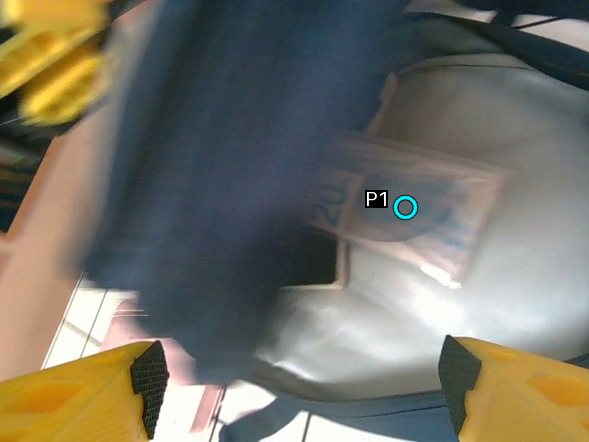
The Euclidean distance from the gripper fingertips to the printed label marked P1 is 21.6 centimeters.
